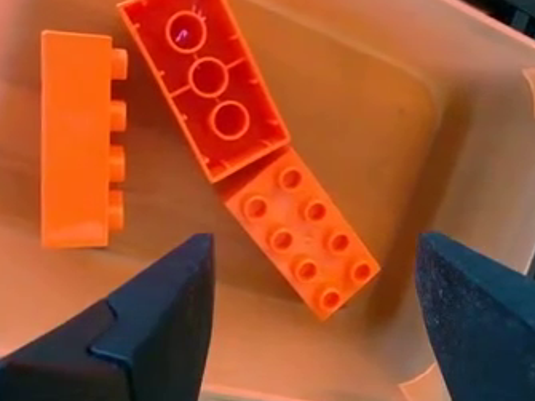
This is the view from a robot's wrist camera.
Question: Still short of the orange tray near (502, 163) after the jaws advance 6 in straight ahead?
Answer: no

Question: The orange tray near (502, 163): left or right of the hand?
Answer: right

